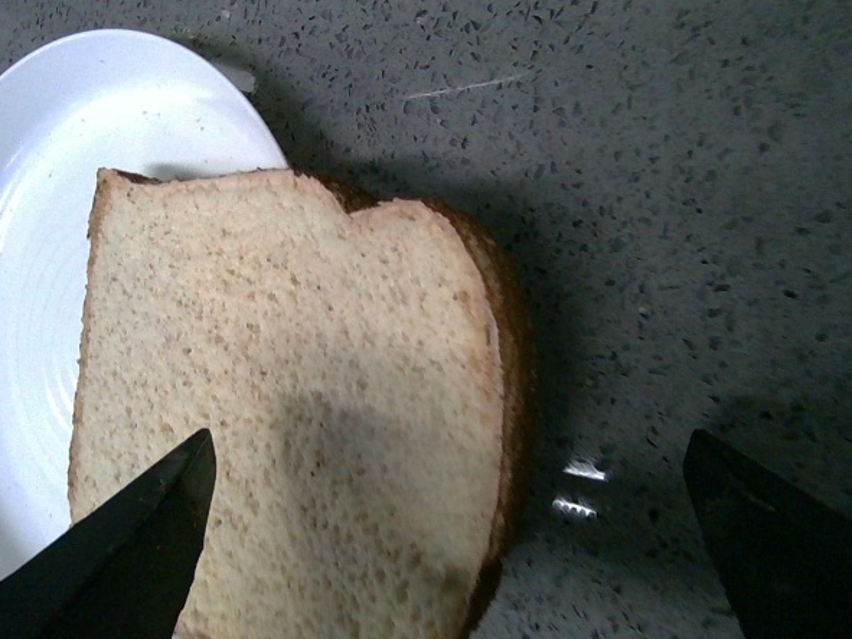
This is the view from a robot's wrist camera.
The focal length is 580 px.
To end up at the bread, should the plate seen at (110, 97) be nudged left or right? Right.
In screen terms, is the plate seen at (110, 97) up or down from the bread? Up.
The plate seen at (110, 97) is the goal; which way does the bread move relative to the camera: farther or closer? Farther.
